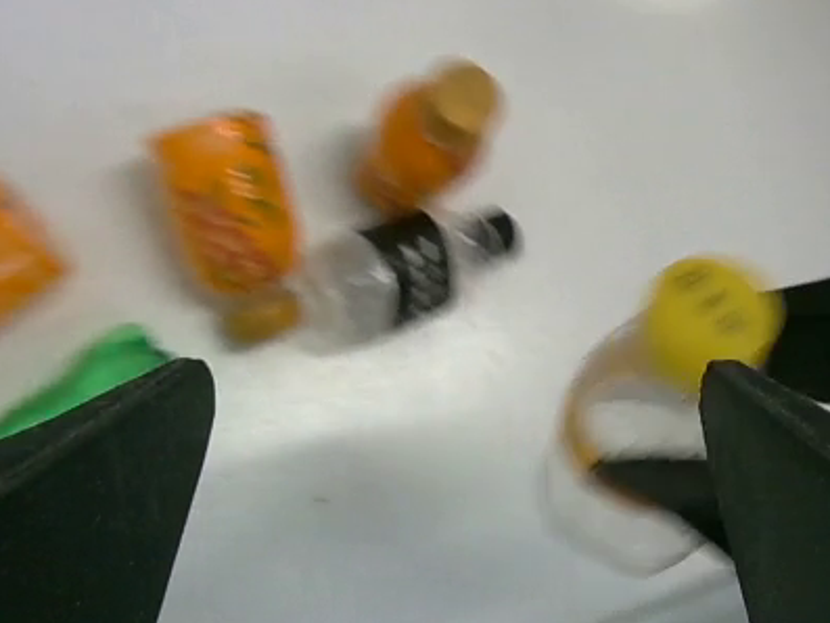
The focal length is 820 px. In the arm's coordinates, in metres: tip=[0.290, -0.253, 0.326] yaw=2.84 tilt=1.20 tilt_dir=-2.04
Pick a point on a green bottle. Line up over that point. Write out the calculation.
Green bottle: at (126, 354)
Where the gripper would land: (238, 473)
Gap right in the picture: about -0.061 m
Gap up in the picture: about 0.051 m
Picture right, in the arm's axes = (cos(yaw), sin(yaw)) = (cos(2.84), sin(2.84)) = (-0.955, 0.297)
Picture up, in the arm's axes = (-sin(yaw), cos(yaw)) = (-0.297, -0.955)
Move = gap right * picture right + gap up * picture up = -0.061 * (-0.955, 0.297) + 0.051 * (-0.297, -0.955) = (0.043, -0.067) m
New position = tip + move = (0.290, -0.253) + (0.043, -0.067) = (0.333, -0.320) m
Distance to move = sqrt(0.043^2 + (-0.067)^2) = 0.080 m
Lined up before the move (within 0.02 m)? 0.080 >= 0.02, so no
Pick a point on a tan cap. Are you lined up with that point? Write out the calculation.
Tan cap: at (264, 316)
Where the gripper would land: (238, 473)
Gap right in the picture: about 0.003 m
Gap up in the picture: about 0.077 m
Picture right, in the arm's axes = (cos(yaw), sin(yaw)) = (cos(2.84), sin(2.84)) = (-0.955, 0.297)
Picture up, in the arm's axes = (-sin(yaw), cos(yaw)) = (-0.297, -0.955)
Move = gap right * picture right + gap up * picture up = 0.003 * (-0.955, 0.297) + 0.077 * (-0.297, -0.955) = (-0.026, -0.073) m
New position = tip + move = (0.290, -0.253) + (-0.026, -0.073) = (0.264, -0.326) m
Distance to move = sqrt((-0.026)^2 + (-0.073)^2) = 0.077 m
Lined up (within 0.02 m)? 0.077 >= 0.02, so no
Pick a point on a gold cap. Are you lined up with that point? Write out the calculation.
Gold cap: at (465, 93)
Where the gripper would land: (238, 473)
Gap right in the picture: about 0.083 m
Gap up in the picture: about 0.182 m
Picture right, in the arm's axes = (cos(yaw), sin(yaw)) = (cos(2.84), sin(2.84)) = (-0.955, 0.297)
Picture up, in the arm's axes = (-sin(yaw), cos(yaw)) = (-0.297, -0.955)
Move = gap right * picture right + gap up * picture up = 0.083 * (-0.955, 0.297) + 0.182 * (-0.297, -0.955) = (-0.133, -0.149) m
New position = tip + move = (0.290, -0.253) + (-0.133, -0.149) = (0.157, -0.402) m
Distance to move = sqrt((-0.133)^2 + (-0.149)^2) = 0.200 m
Lined up (within 0.02 m)? 0.200 >= 0.02, so no
